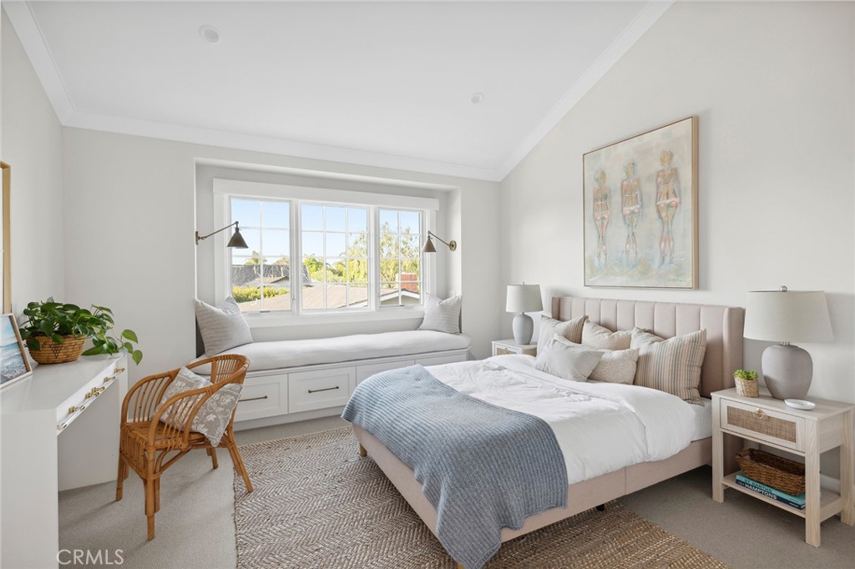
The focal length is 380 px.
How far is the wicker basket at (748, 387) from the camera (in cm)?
219.4
